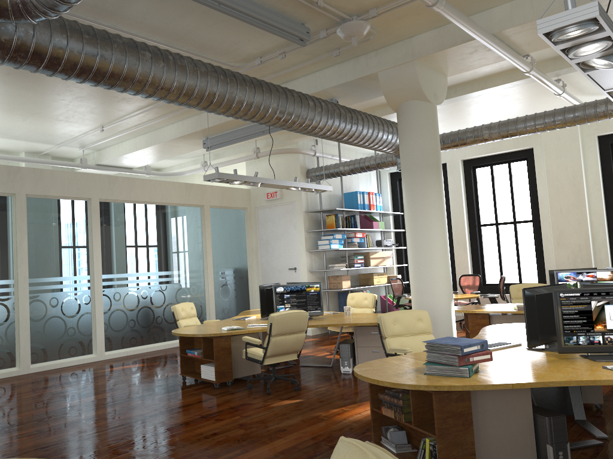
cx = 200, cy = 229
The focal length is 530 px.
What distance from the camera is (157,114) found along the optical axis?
9.65 meters

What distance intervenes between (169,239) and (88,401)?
5.09 meters

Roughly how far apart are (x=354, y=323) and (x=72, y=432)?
13.1 feet

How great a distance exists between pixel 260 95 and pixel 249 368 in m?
3.75

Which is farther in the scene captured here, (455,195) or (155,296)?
(455,195)

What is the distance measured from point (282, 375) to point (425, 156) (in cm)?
345

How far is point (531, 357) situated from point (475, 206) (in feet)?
31.9

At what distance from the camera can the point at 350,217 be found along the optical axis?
12.5m

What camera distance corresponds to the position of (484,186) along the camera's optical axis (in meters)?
18.4

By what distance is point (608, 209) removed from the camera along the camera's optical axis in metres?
11.0

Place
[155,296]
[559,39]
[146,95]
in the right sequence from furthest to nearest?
[155,296], [146,95], [559,39]

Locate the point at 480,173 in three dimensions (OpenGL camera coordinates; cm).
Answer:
(973, 195, -1845)

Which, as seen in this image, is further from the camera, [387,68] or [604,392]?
[387,68]

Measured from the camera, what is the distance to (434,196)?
22.9 ft

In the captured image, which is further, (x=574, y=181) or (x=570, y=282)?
(x=574, y=181)

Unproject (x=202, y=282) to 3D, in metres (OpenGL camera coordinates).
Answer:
(0.04, -1.18, -11.86)

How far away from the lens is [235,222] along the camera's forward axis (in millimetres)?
12776

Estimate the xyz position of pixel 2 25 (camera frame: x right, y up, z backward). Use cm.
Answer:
(-150, 155, -403)

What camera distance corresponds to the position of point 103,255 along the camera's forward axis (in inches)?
400

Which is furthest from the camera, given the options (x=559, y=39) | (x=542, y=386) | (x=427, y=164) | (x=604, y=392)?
(x=427, y=164)

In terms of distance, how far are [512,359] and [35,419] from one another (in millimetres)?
4826

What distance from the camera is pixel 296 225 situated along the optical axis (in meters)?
12.1

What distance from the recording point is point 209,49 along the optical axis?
22.7 feet
